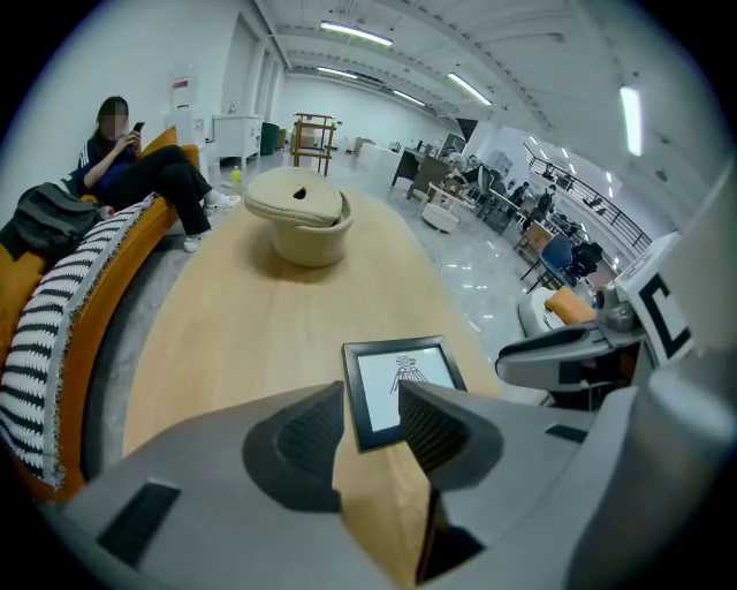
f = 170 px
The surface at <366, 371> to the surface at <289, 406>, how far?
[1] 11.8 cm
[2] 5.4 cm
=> 1
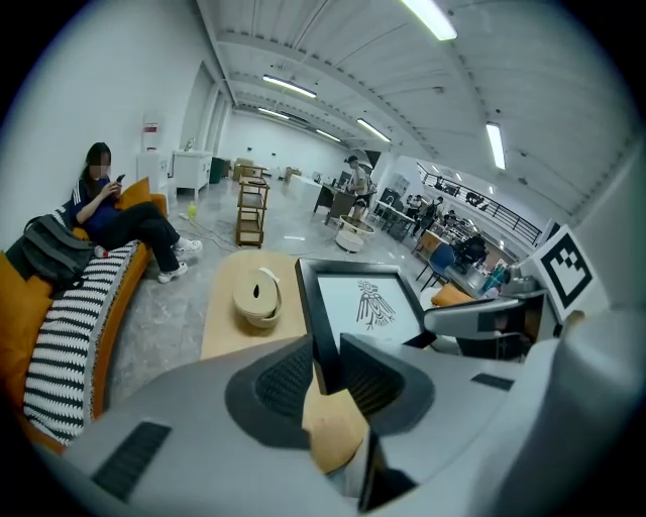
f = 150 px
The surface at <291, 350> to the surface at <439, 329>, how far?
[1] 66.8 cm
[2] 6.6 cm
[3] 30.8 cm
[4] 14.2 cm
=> 4
